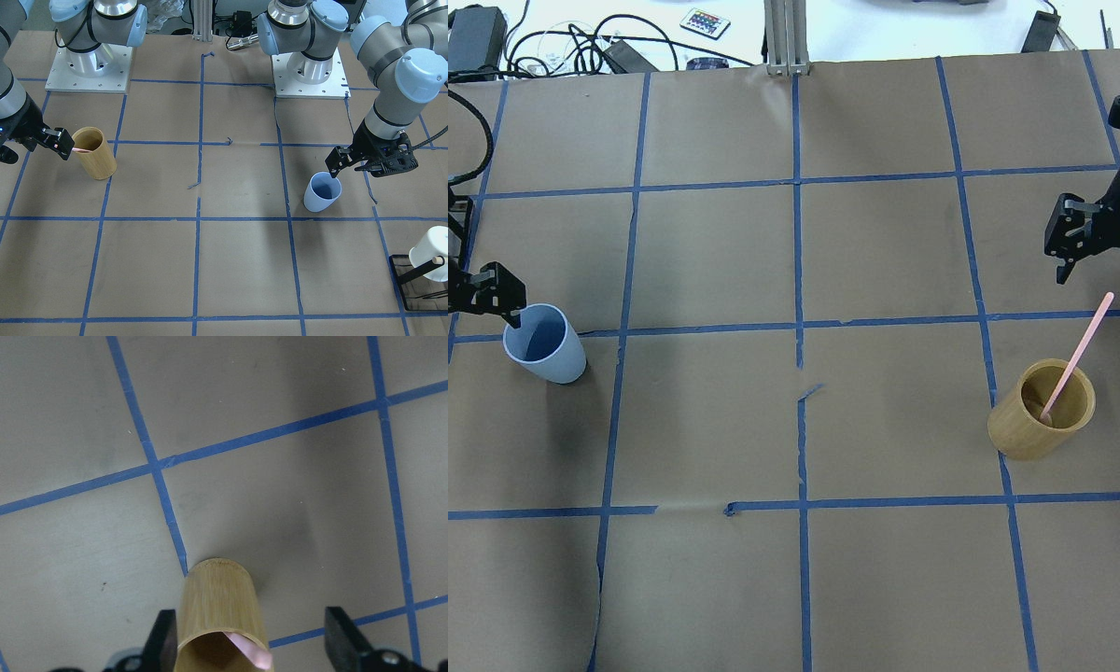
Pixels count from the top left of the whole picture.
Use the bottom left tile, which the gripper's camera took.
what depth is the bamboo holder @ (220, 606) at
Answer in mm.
Roughly 265mm
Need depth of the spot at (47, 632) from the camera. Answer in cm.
Roughly 37.4cm
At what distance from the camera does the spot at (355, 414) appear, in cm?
Roughly 32.6cm
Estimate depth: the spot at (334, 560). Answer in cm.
Roughly 36.4cm
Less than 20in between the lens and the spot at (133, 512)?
Yes
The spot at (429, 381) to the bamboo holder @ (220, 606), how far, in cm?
Roughly 29.7cm
